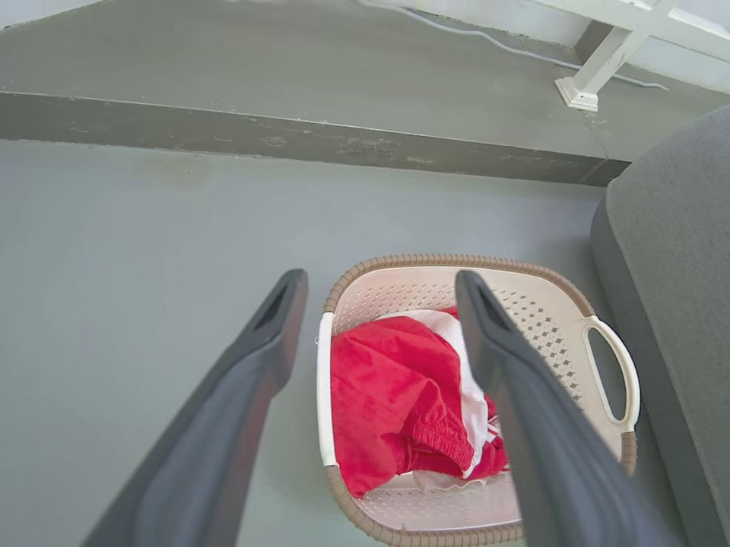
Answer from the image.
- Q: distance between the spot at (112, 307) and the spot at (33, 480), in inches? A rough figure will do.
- Approx. 7 inches.
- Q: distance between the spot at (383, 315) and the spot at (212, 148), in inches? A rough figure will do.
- Approx. 13 inches.
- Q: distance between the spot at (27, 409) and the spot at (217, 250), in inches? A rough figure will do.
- Approx. 9 inches.
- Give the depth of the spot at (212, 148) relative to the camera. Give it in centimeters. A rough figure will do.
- Approx. 50 centimeters.
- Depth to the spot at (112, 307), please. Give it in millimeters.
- Approx. 402 millimeters.
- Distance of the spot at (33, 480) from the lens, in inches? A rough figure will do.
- Approx. 13 inches.
